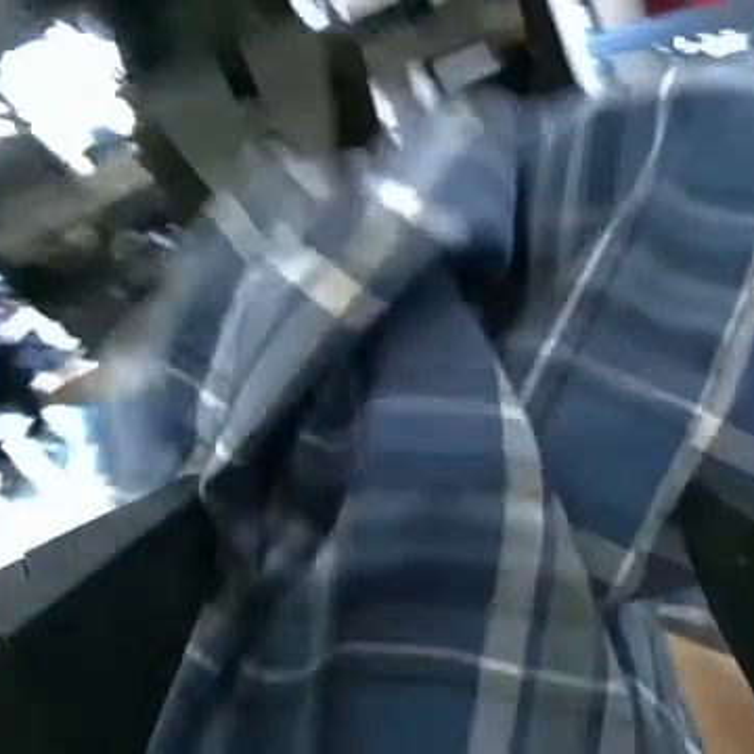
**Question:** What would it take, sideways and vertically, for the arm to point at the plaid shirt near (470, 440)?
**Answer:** right 0.1 centimeters, up 1.5 centimeters

